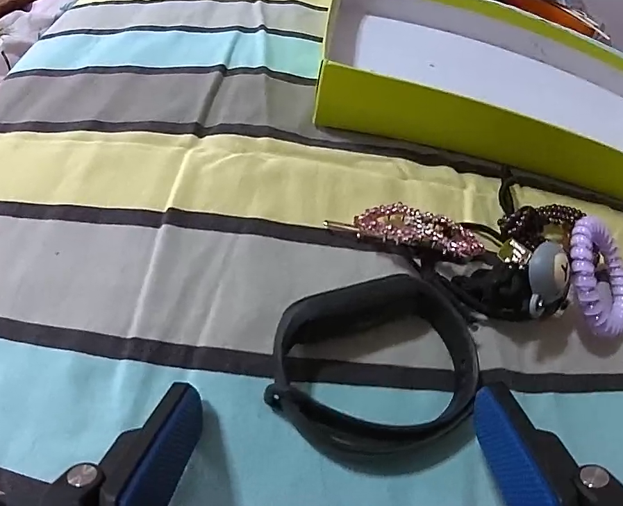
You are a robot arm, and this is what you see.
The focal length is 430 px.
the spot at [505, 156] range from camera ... 18.8 centimetres.
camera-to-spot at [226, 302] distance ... 13.8 centimetres.
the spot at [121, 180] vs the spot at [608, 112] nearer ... The spot at [121, 180].
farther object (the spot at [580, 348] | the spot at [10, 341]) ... The spot at [580, 348].
